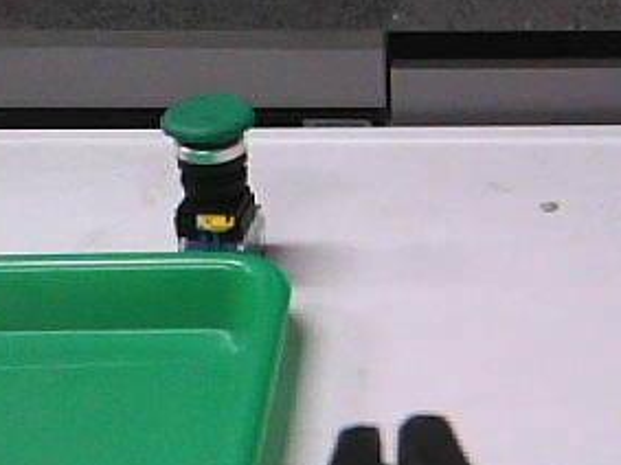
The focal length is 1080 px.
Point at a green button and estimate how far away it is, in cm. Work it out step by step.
Location: (205, 119)
Edges: (161, 121), (253, 121)
Size in the image = 253 - 161 = 92 px
True size ~ 3.7 cm
Depth = focal length * true size / size in the image = 1080 * 3.7 / 92 = 43.4 cm
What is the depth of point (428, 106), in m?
0.61
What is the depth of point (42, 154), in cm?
58.2
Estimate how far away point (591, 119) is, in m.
0.61
